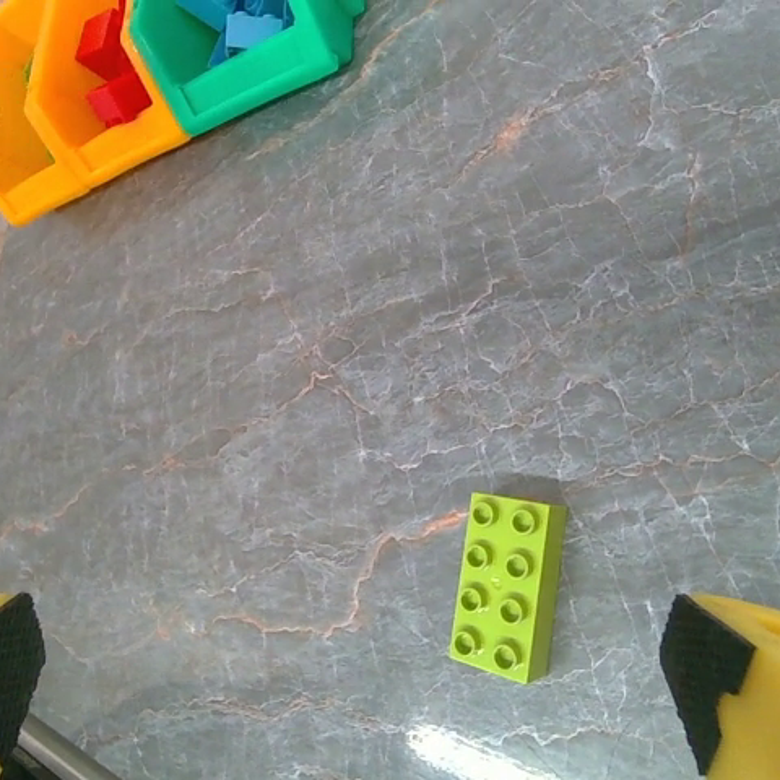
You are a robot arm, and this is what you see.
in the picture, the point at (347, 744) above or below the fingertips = Below.
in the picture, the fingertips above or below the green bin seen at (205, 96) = Below.
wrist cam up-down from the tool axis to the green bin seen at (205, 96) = Up by 62 millimeters.
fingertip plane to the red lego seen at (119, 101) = 391 millimeters.
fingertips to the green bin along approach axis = 351 millimeters.
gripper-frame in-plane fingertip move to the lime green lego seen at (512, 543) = Right by 60 millimeters, down by 83 millimeters.
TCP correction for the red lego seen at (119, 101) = Left by 153 millimeters, up by 58 millimeters.
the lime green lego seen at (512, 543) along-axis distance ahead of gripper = 117 millimeters.
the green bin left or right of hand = Left.
